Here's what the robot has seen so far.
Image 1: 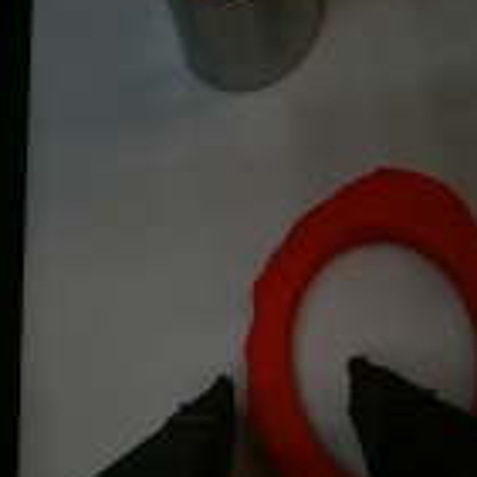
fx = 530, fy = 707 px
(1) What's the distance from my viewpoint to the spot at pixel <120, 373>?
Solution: 16 centimetres
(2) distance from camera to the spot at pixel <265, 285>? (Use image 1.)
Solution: 15 centimetres
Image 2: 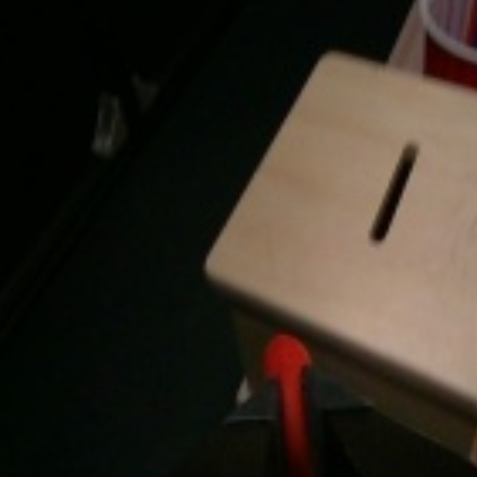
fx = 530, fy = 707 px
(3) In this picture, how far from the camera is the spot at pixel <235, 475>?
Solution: 9 centimetres
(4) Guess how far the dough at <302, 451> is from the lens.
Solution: 13 centimetres
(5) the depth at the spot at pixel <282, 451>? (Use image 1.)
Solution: 14 centimetres
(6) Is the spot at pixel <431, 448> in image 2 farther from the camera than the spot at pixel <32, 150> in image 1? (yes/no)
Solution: No
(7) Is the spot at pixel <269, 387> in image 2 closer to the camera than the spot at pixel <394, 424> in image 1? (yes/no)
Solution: No
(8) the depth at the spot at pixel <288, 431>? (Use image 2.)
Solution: 13 centimetres
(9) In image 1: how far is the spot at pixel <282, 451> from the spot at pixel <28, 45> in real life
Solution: 16 centimetres
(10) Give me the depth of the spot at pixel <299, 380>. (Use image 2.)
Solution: 14 centimetres
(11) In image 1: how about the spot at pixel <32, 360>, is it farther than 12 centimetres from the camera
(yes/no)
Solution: Yes
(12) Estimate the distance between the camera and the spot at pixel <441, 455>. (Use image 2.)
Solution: 9 centimetres
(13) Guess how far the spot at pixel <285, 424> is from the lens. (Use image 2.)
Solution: 13 centimetres
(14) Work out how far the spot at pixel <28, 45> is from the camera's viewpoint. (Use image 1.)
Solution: 22 centimetres
